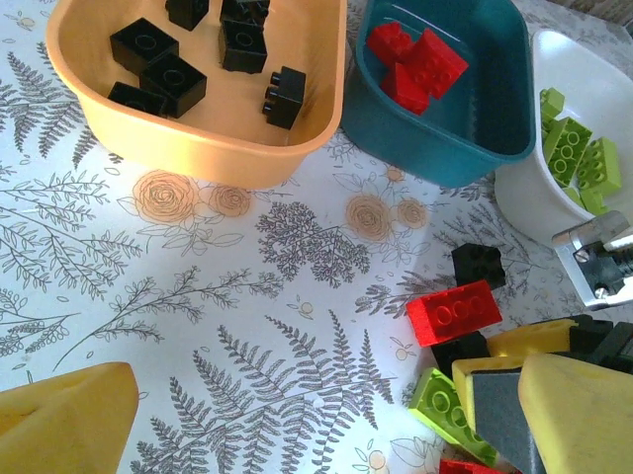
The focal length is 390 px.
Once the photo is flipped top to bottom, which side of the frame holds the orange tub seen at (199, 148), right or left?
Left.
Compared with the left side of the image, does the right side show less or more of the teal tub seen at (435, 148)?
More.
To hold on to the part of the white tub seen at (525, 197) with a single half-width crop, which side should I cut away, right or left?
Left.
